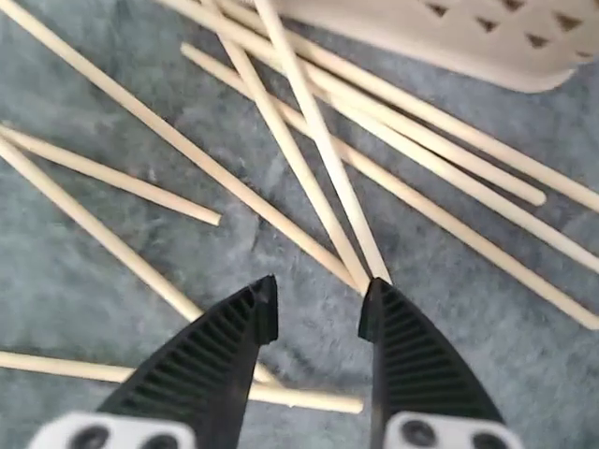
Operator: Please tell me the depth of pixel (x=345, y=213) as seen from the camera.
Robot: Approx. 16.3 centimetres.
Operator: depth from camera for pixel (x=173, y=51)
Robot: Approx. 15.9 centimetres.
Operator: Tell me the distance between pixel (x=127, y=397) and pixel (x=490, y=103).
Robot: Approx. 15.2 centimetres.
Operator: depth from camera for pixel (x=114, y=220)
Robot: Approx. 16.3 centimetres.
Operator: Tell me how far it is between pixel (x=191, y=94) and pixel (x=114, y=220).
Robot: Approx. 5.7 centimetres.
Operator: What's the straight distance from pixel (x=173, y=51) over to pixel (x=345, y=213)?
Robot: Approx. 8.9 centimetres.
